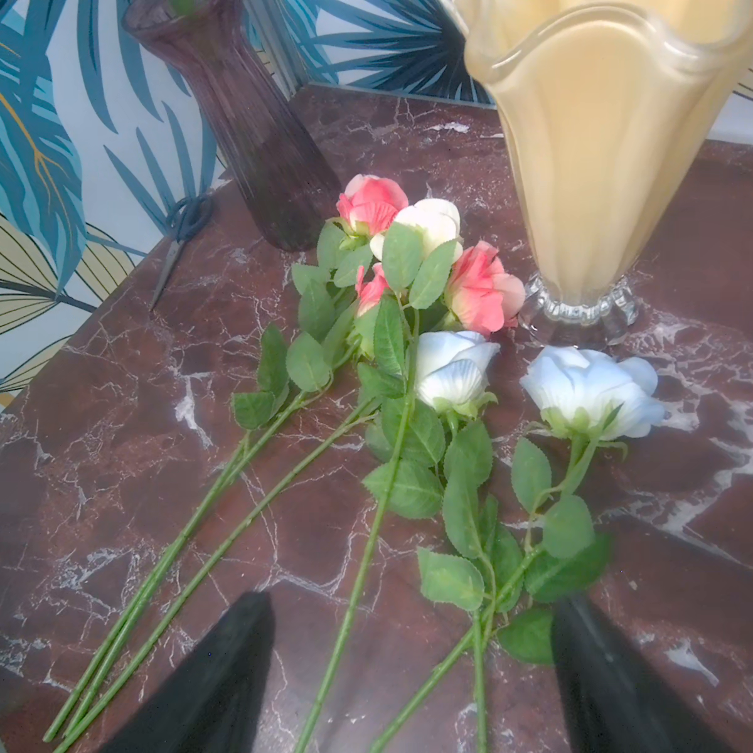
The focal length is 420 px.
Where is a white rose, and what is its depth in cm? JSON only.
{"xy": [576, 383], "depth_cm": 27.4}
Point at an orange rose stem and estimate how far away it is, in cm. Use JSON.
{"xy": [350, 425], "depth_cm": 35.3}
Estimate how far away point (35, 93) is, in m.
0.459
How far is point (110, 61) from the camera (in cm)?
50.2
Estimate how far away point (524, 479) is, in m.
0.301
